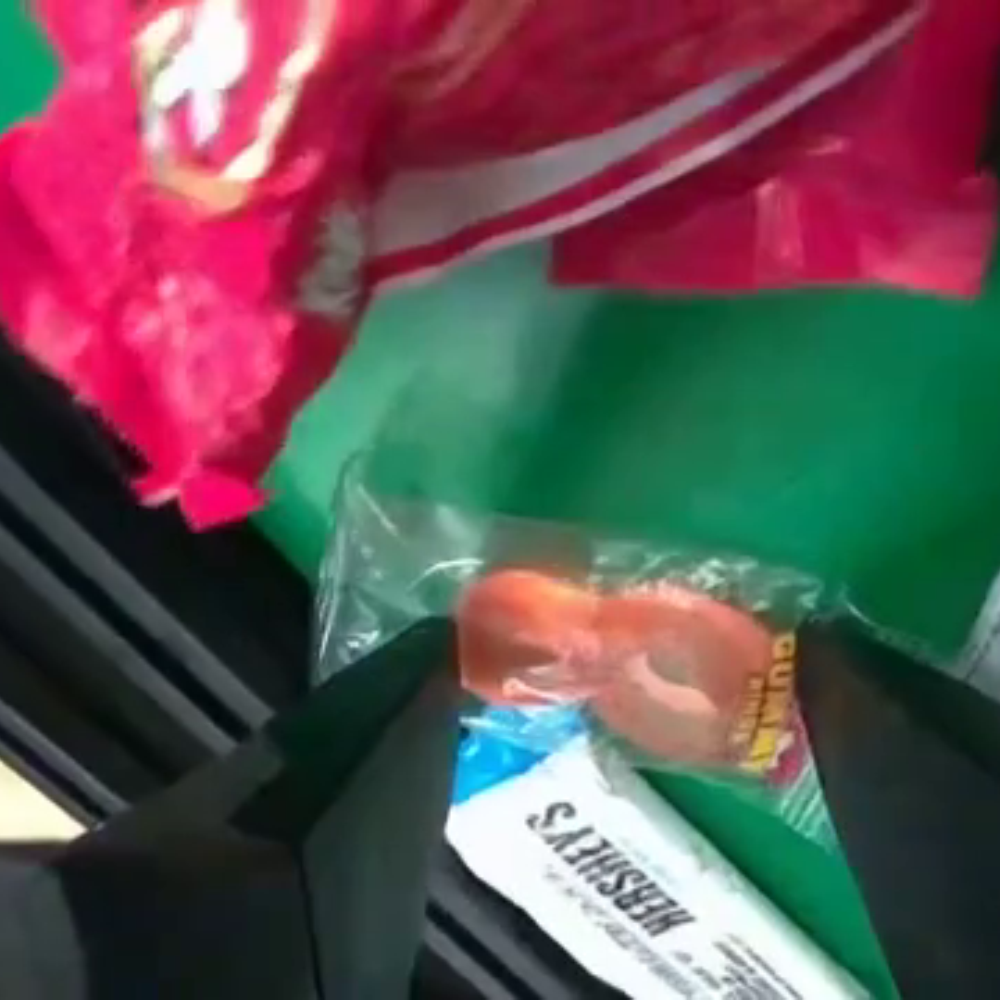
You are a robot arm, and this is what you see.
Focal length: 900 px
[request] Is the gripper going to be short of the blue-and-white packet at x=601, y=887 even after moving 0.03 m in the direction it points? Yes or no?
[reply] no
[request] What left-right shift would put the TCP in line with the blue-and-white packet at x=601, y=887 (metres)?
[reply] left: 0.004 m
[request] In this camera frame, is the blue-and-white packet at x=601, y=887 above or below where the gripper is pointing, i.e. should it move up or down?
[reply] down
